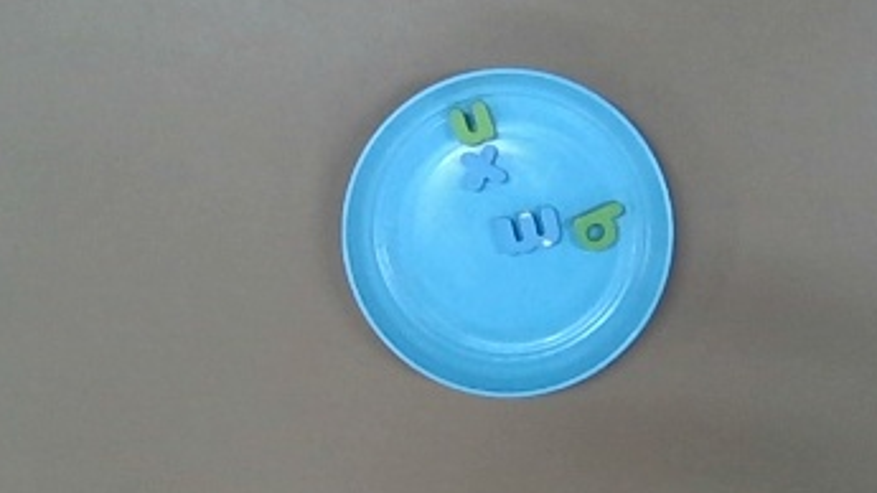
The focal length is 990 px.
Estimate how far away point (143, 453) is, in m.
0.65
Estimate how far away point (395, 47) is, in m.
0.60
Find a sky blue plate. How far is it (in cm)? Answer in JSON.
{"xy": [484, 318], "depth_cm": 62.1}
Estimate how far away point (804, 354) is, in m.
0.63
